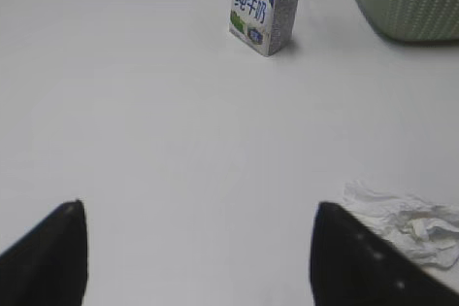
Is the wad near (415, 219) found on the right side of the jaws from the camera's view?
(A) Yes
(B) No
A
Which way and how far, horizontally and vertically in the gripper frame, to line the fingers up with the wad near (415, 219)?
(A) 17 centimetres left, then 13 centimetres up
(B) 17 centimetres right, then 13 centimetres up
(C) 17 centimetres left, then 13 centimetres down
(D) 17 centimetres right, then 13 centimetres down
D
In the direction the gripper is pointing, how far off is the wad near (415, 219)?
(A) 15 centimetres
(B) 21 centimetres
B
